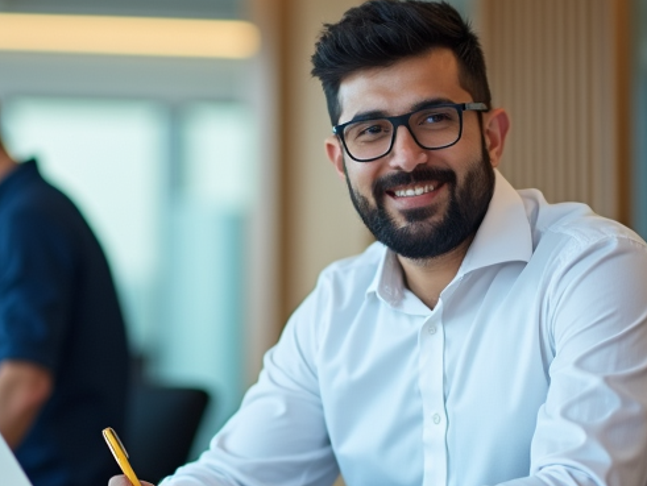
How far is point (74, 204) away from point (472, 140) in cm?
123

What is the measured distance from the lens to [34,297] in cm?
311

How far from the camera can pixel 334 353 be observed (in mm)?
2436

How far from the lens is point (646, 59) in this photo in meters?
5.42

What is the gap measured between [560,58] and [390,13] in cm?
346

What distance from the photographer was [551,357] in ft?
7.33

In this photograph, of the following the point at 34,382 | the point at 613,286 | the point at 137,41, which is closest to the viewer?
the point at 613,286

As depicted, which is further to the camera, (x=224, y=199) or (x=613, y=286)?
(x=224, y=199)

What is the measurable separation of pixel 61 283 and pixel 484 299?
44.5 inches

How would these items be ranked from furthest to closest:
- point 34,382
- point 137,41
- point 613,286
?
point 137,41 → point 34,382 → point 613,286

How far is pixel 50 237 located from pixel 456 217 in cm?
113

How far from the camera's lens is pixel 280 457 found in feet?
8.05

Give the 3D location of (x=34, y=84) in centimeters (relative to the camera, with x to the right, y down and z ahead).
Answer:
(-195, -107, 1045)

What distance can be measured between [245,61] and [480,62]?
28.6 feet

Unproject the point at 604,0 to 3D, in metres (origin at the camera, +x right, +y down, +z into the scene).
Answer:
(0.96, -0.83, 5.47)

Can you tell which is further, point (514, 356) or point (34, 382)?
point (34, 382)

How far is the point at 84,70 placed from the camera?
34.6 feet

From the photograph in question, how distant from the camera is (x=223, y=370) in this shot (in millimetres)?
10274

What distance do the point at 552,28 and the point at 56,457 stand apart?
3110 millimetres

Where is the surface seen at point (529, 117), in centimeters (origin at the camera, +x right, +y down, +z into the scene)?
(75, -46, 580)

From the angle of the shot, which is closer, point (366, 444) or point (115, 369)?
point (366, 444)

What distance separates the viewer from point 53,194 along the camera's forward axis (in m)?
3.28

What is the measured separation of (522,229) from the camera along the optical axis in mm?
2314
